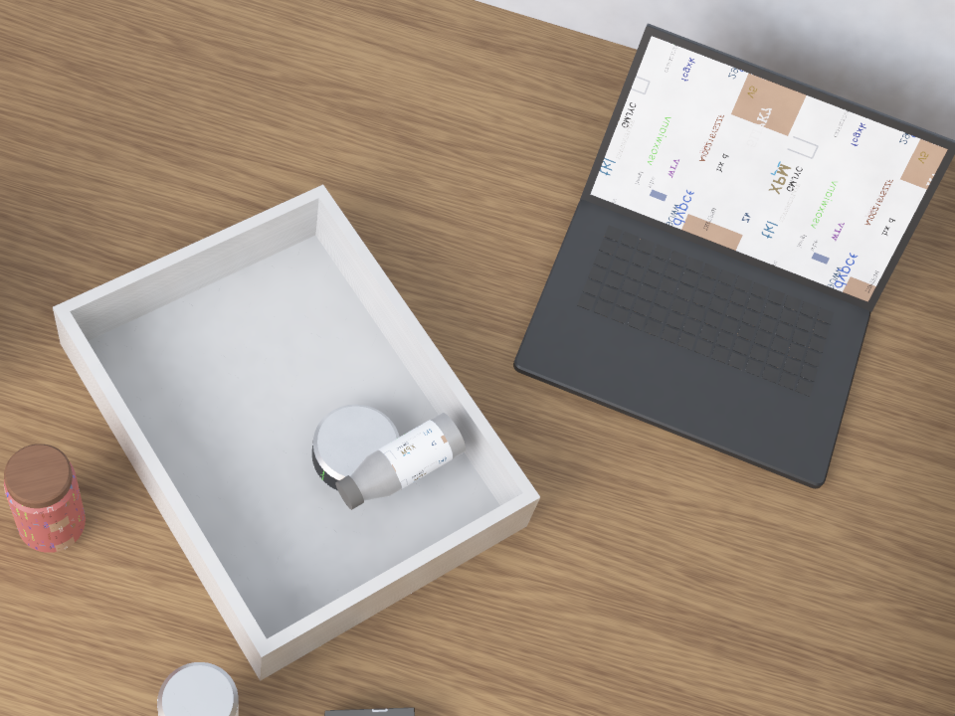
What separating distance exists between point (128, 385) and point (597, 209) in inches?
21.29

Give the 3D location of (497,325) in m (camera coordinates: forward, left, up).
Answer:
(1.597, -0.021, 0.034)

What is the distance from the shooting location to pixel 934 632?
150.5 cm

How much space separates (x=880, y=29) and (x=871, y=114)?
169 millimetres

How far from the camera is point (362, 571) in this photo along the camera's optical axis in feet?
4.75

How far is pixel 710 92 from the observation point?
1580 millimetres

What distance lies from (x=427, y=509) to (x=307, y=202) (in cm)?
33.7

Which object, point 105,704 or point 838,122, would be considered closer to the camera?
point 105,704

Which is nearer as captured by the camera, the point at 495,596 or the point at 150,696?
the point at 150,696

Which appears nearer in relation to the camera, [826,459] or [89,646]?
[89,646]

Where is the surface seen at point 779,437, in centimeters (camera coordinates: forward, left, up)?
(156.9, -31.3, -8.2)

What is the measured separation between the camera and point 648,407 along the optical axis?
1564 millimetres

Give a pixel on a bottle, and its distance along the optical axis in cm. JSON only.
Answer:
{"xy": [403, 461], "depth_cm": 142.2}

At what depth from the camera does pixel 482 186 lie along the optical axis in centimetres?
167.7

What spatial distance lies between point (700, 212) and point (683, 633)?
1.523 ft

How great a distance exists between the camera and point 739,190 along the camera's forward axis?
1625mm

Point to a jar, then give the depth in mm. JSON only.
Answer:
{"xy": [44, 497], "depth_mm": 1312}

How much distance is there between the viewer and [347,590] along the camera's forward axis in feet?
4.71

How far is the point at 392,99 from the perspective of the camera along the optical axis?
1714 millimetres
